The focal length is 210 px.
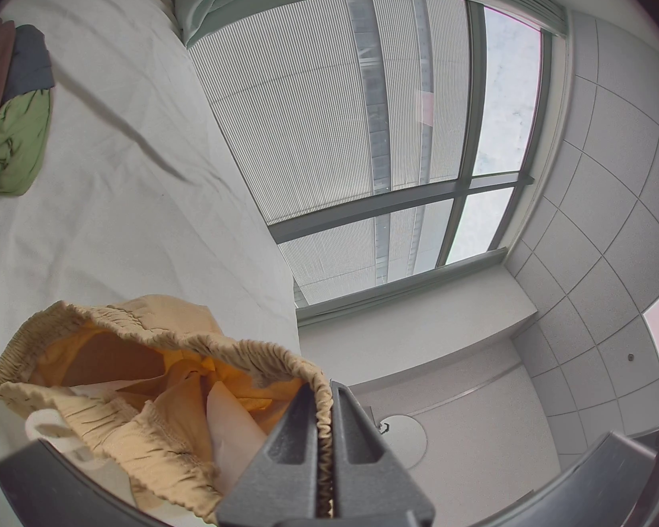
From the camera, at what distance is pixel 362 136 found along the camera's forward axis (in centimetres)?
118.1

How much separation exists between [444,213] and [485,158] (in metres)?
0.646

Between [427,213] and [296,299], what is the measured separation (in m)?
1.480

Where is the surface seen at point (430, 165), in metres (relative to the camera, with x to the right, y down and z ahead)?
(0.789, -0.770, 1.447)

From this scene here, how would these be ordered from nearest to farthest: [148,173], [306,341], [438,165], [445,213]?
1. [148,173]
2. [438,165]
3. [445,213]
4. [306,341]

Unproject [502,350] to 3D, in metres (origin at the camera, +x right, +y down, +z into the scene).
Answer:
(2.450, 1.170, 2.252)

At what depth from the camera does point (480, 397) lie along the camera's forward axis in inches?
77.42

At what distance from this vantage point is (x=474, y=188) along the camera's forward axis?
1512mm

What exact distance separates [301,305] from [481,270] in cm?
229.1

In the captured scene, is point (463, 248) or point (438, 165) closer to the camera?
point (438, 165)

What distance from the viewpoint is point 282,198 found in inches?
53.72

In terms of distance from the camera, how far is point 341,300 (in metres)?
2.101

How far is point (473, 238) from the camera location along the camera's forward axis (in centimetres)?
214.4

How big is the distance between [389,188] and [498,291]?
6.319 feet

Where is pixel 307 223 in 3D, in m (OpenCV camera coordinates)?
(-0.158, -0.289, 1.488)

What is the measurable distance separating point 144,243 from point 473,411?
10.720ft

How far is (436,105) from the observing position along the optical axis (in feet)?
3.568

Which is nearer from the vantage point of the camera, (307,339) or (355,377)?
(355,377)

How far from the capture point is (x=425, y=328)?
6.557ft

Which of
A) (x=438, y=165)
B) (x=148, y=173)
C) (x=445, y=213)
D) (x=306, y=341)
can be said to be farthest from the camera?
(x=306, y=341)

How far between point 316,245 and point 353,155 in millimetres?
726

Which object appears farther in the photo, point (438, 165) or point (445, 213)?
point (445, 213)

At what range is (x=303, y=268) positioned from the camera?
70.59 inches
